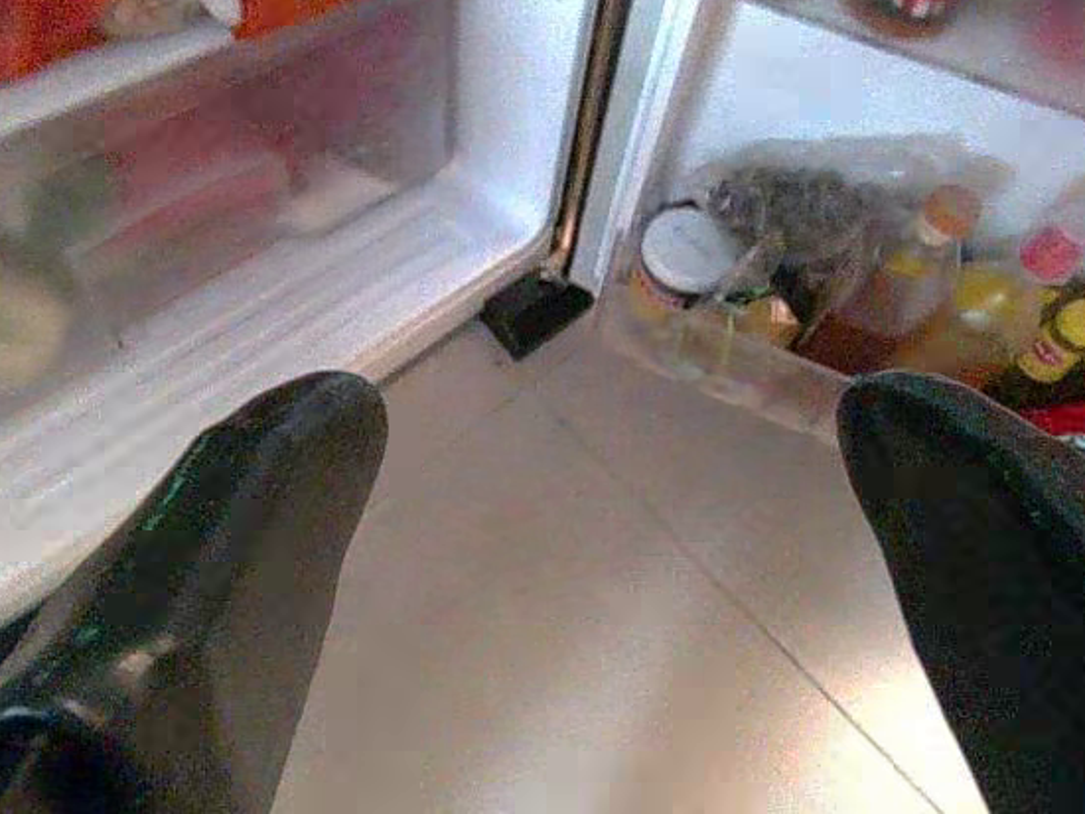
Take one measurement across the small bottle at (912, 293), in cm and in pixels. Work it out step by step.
Real size ≈ 5.3 cm
Edges: (879, 265), (933, 311)
Size in the image = √((933 − 879)² + (311 − 265)²) = 71 px
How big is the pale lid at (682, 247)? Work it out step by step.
Real size ≈ 7.6 cm
Edges: (651, 221), (721, 280)
Size in the image = √((721 − 651)² + (280 − 221)²) = 92 px
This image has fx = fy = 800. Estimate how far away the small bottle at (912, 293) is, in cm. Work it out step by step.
Distance from the camera = focal length × real size ÷ size in the image = 800 × 5.3 ÷ 71 = 59.7 cm
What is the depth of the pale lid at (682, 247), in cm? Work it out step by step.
Distance from the camera = focal length × real size ÷ size in the image = 800 × 7.6 ÷ 92 = 66.1 cm
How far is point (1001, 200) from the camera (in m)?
0.518
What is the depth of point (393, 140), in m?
0.729
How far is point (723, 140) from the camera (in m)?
0.585
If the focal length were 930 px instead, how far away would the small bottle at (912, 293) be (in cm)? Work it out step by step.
Distance from the camera = focal length × real size ÷ size in the image = 930 × 5.3 ÷ 71 = 69.4 cm
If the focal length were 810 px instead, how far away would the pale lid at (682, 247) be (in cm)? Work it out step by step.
Distance from the camera = focal length × real size ÷ size in the image = 810 × 7.6 ÷ 92 = 66.9 cm
